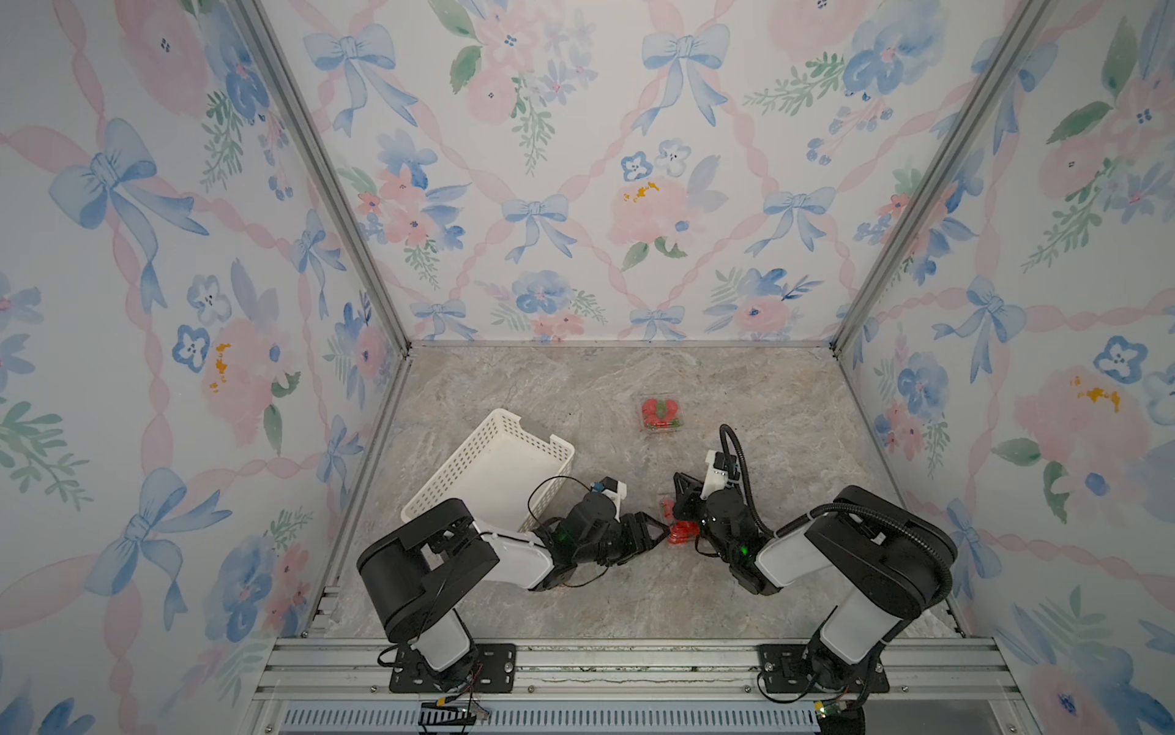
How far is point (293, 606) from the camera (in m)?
0.831
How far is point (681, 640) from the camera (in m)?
0.795
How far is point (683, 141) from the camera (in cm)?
87.9
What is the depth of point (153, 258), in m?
0.543
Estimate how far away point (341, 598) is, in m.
0.836
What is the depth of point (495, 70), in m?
0.786
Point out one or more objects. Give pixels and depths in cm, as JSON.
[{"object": "aluminium mounting rail", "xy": [575, 689], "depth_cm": 74.8}]
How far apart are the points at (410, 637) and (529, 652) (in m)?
0.386
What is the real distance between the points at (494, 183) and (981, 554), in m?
1.150
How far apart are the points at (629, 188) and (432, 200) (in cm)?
41.3
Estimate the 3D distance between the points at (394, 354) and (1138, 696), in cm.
149.1
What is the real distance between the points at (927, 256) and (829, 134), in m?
0.333
